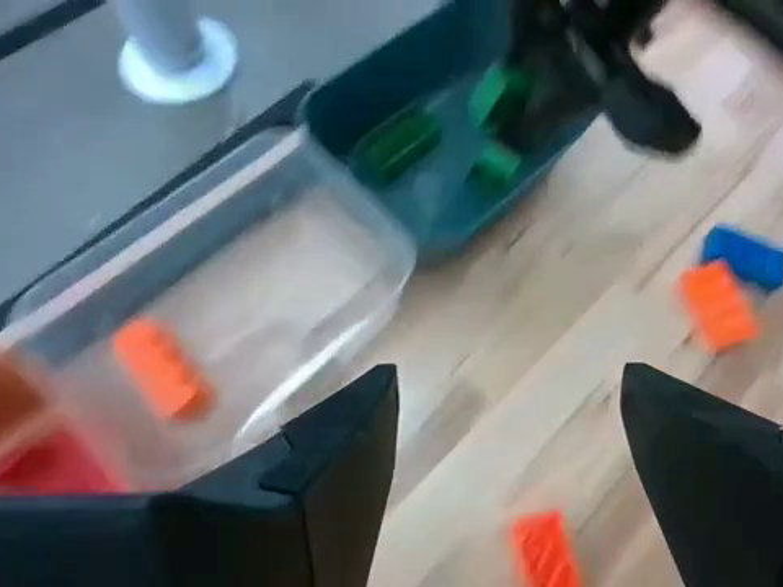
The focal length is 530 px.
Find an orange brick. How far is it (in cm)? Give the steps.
Position in the image: (167, 375)
Edge pixels: (128, 323), (193, 414)
Size in the image = sqrt((193 - 128)^2 + (414 - 323)^2) = 112 px
True size ≈ 7.2 cm
Distance = focal length * true size / size in the image = 530 * 7.2 / 112 = 34.1 cm
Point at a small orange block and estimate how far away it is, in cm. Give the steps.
Position in the image: (713, 295)
Edge pixels: (703, 266), (734, 344)
Size in the image = sqrt((734 - 703)^2 + (344 - 266)^2) = 84 px
True size ≈ 6.6 cm
Distance = focal length * true size / size in the image = 530 * 6.6 / 84 = 41.6 cm
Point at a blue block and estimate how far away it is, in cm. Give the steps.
Position in the image: (757, 260)
Edge pixels: (737, 277), (756, 237)
Size in the image = sqrt((756 - 737)^2 + (277 - 237)^2) = 44 px
True size ≈ 3.7 cm
Distance = focal length * true size / size in the image = 530 * 3.7 / 44 = 44.6 cm
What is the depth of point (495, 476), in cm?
36.4
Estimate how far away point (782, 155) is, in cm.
49.4
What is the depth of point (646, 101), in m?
0.25
